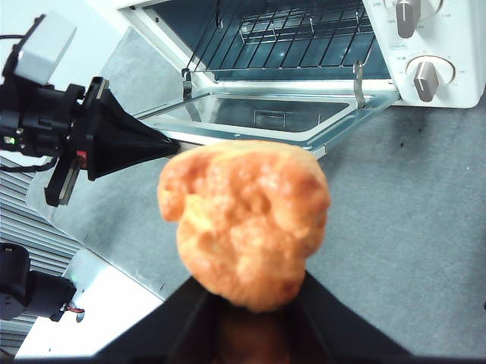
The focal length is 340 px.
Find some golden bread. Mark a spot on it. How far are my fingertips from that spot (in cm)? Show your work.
Where the fingertips would meet: at (251, 263), depth ≈ 12.3 cm
Golden bread: at (247, 221), depth ≈ 8.1 cm
Ahead = object depth − fingertip depth = 8.1 − 12.3 = -4.2 cm
Right of the fingertips ≈ -0.1 cm
Down from the fingertips ≈ -2.0 cm
Distance = √(ahead² + right² + down²) = √((-4.2)² + (-0.1)² + (-2.0)²) = 4.7 cm
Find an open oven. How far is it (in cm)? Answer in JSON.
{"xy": [447, 29], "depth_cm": 23.7}
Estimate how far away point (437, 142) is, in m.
0.333
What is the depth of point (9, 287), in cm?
46.7
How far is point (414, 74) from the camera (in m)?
0.290
